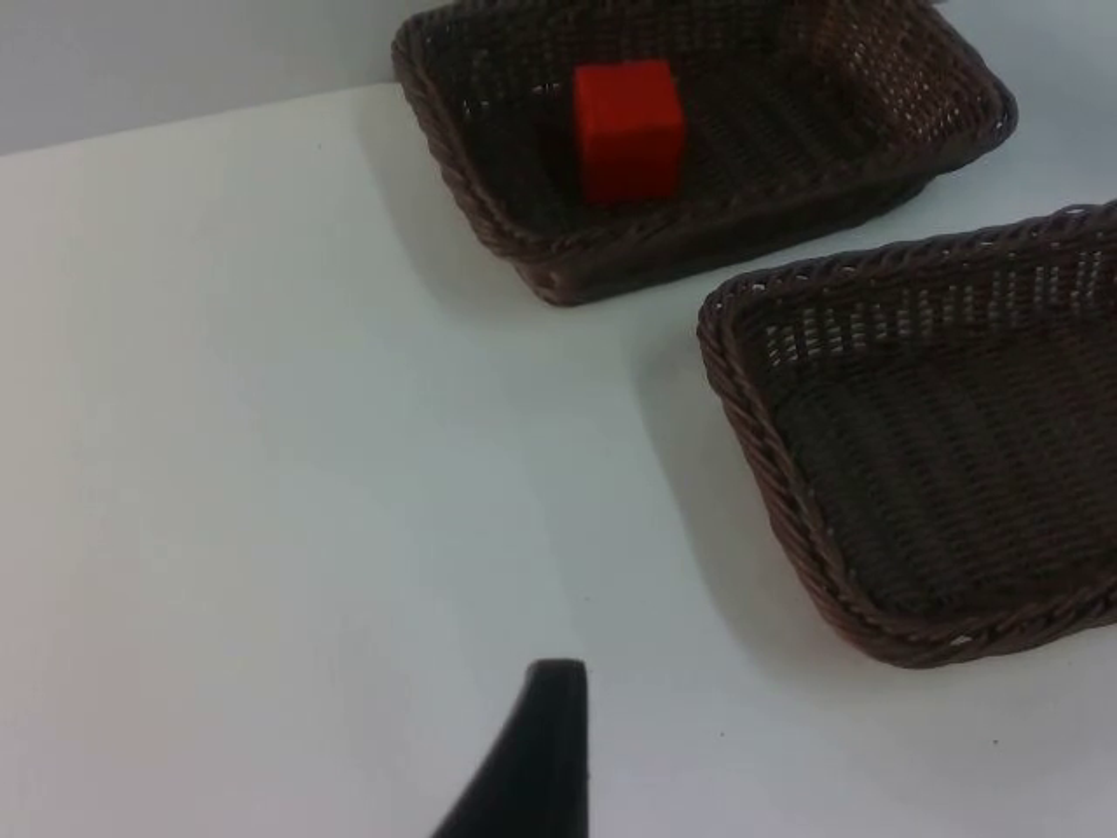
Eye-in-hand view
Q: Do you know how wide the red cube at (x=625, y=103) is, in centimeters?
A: 5.2 centimetres
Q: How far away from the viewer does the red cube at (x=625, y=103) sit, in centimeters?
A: 53.7 centimetres
